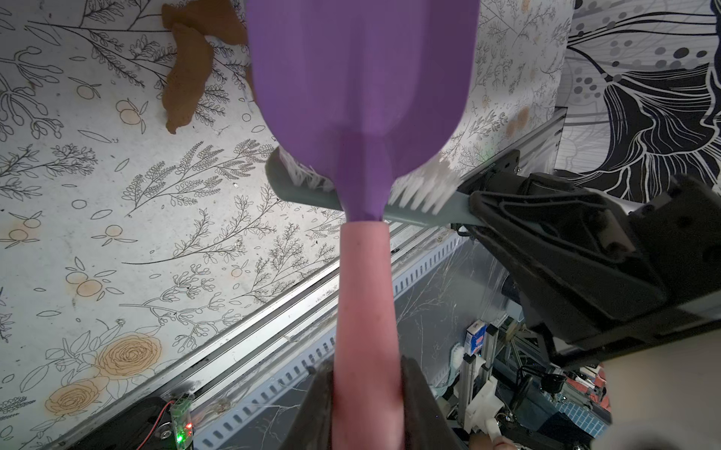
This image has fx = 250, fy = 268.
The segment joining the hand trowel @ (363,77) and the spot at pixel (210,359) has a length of 28 centimetres.
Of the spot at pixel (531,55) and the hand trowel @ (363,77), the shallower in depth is the hand trowel @ (363,77).
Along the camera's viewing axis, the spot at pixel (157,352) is 22 centimetres out.
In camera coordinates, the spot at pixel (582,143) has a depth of 59 centimetres.
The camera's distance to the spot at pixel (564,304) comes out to 12 centimetres.
